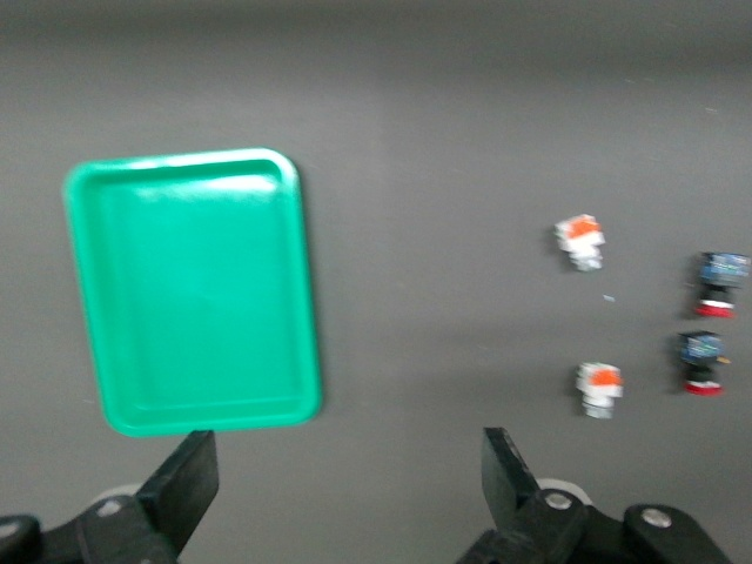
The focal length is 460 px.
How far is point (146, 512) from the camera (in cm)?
11.0
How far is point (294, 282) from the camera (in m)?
0.54
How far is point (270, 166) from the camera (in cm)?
52.6
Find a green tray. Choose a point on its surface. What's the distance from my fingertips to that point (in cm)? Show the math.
Where the fingertips would meet: pixel (350, 459), depth ≈ 16.4 cm
Green tray: pixel (189, 241), depth ≈ 55.2 cm
Ahead = object depth - fingertip depth = 55.2 - 16.4 = 38.8 cm
Right of the fingertips ≈ -22.0 cm
Down from the fingertips ≈ -11.8 cm
Straight-line distance = sqrt(ahead^2 + right^2 + down^2) = sqrt(38.8^2 + (-22.0)^2 + (-11.8)^2) = 46.1 cm
